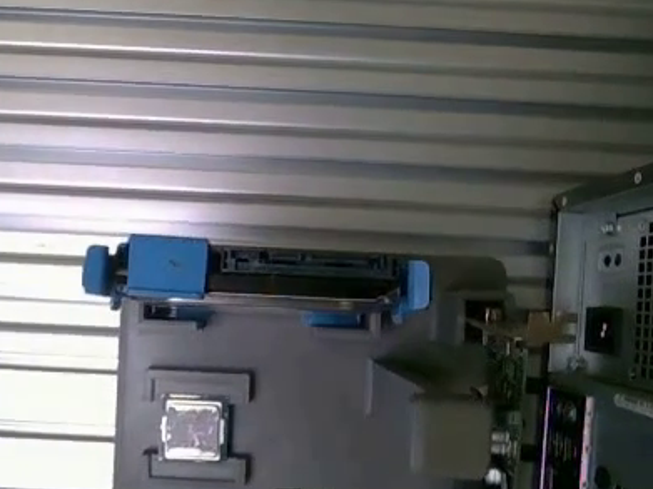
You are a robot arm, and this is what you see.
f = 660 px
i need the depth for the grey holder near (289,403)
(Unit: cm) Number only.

36.3

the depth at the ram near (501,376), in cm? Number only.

32.1

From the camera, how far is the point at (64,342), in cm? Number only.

36.0

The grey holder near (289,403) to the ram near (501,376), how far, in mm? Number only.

115

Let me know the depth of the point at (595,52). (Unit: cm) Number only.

40.7

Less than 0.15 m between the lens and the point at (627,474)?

no

